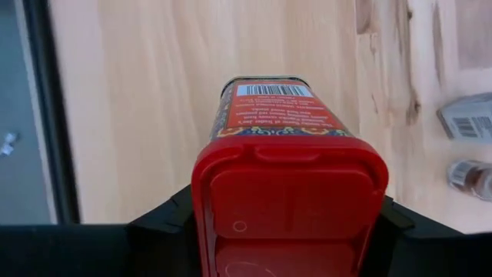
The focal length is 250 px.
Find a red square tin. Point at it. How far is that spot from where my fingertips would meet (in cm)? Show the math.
Where the fingertips would meet: at (271, 184), depth ≈ 11.0 cm
Red square tin: at (288, 177), depth ≈ 5.6 cm
Ahead = object depth - fingertip depth = 5.6 - 11.0 = -5.4 cm
Right of the fingertips ≈ -0.1 cm
Down from the fingertips ≈ -1.1 cm
Total distance = sqrt(ahead^2 + right^2 + down^2) = sqrt((-5.4)^2 + (-0.1)^2 + (-1.1)^2) = 5.5 cm
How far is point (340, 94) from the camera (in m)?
0.303
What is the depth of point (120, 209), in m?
0.328
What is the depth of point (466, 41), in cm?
28.8
